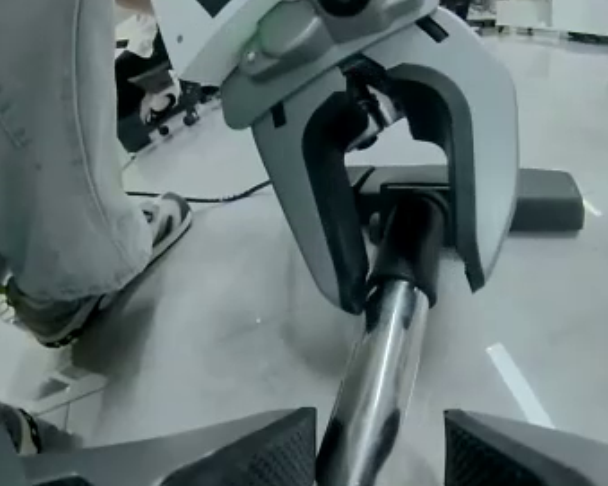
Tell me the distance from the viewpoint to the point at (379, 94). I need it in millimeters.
134
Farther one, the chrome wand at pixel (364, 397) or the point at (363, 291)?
point at (363, 291)
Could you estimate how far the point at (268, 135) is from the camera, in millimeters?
139
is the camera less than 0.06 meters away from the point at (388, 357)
nope
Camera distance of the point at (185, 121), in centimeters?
151
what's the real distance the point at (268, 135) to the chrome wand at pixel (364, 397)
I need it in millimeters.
129
